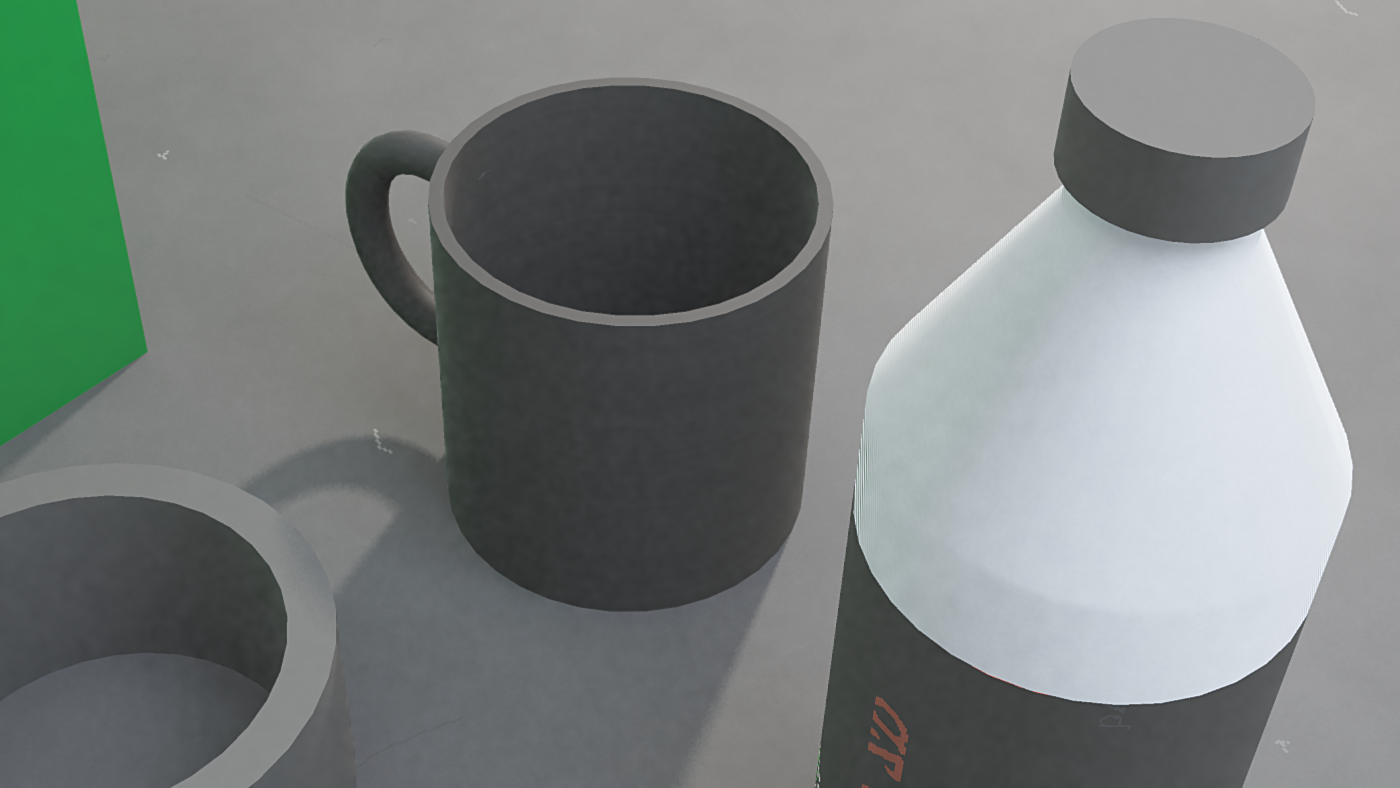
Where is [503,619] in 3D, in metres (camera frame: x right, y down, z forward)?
(-0.043, 0.049, 0.433)

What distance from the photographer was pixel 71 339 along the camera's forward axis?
1.533 feet

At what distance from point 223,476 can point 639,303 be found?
0.10 metres

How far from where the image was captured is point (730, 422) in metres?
0.40

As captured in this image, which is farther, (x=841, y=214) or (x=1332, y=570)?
(x=841, y=214)

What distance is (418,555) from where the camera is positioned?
17.53 inches

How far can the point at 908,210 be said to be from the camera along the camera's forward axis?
1.782ft

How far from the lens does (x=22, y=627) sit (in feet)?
1.33

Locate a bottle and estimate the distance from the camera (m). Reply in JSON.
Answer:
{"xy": [1099, 456], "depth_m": 0.257}

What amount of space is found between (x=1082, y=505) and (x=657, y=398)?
0.478 feet

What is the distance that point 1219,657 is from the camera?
272 mm

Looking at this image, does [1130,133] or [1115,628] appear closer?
[1130,133]

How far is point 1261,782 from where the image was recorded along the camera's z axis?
1.342 feet

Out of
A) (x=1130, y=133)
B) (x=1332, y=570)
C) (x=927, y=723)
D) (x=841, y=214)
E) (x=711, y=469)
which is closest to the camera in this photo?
(x=1130, y=133)

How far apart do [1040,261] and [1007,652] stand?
54 millimetres

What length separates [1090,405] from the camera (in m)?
0.26

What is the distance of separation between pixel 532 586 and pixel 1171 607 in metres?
0.20

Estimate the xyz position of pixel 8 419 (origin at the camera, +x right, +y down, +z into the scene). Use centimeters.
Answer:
(-16.0, 0.6, 46.3)
